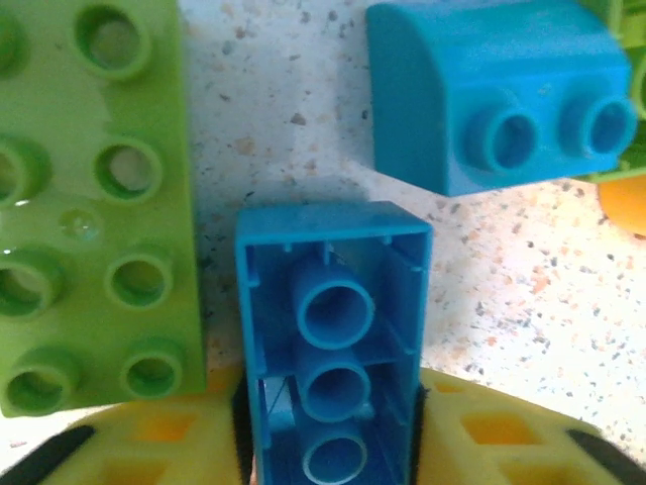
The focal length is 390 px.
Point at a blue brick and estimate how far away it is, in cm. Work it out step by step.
Pixel: (333, 275)
Edge pixels: (245, 343), (421, 343)
Span in pixels = 421 - 245 = 176 px
True span ~ 3.1 cm
Depth = focal length * true span / span in pixels = 390 * 3.1 / 176 = 6.9 cm
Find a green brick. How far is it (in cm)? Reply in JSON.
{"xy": [102, 325], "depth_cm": 6.1}
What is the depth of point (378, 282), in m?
0.08
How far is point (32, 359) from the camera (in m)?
0.06
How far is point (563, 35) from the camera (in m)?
0.06
